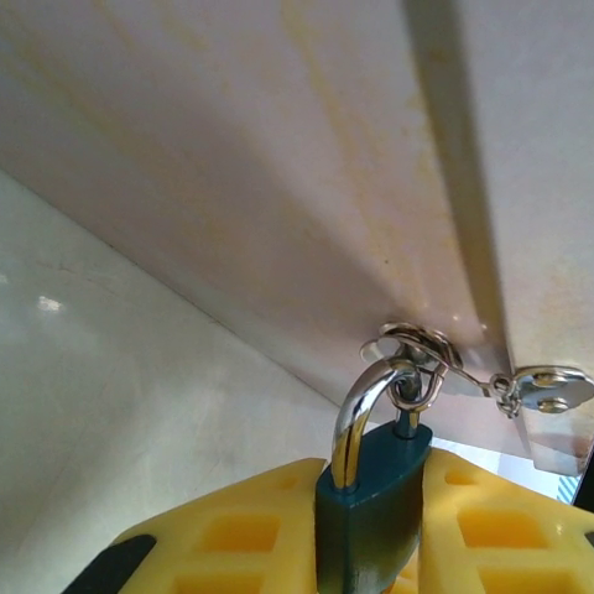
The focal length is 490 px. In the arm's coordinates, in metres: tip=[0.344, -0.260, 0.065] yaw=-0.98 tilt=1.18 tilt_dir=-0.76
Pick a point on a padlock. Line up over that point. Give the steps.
Padlock: at (368, 491)
Going straight down, the gripper lands at: (184, 436)
Error right in the image ≈ -0.013 m (measured in the arm's xy plane; from this camera angle, the point appears right of the landing spot)
Error up in the image ≈ 0.009 m (measured in the arm's xy plane; from this camera angle, the point appears below the landing spot)
Image right, in the arm's axes = (cos(yaw), sin(yaw)) = (cos(-0.98), sin(-0.98)) = (0.557, -0.830)
Image up, in the arm's axes = (-sin(yaw), cos(yaw)) = (0.830, 0.557)
Move = error right × image right + error up × image up = -0.013 × (0.557, -0.830) + 0.009 × (0.830, 0.557) = (0.000, 0.016) m
Target = tip + move = (0.344, -0.260) + (0.000, 0.016) = (0.344, -0.244) m
Distance to move = √(0.000² + 0.016²) = 0.016 m
Lined up to begin with (within 0.02 m)? 0.016 < 0.02, so yes
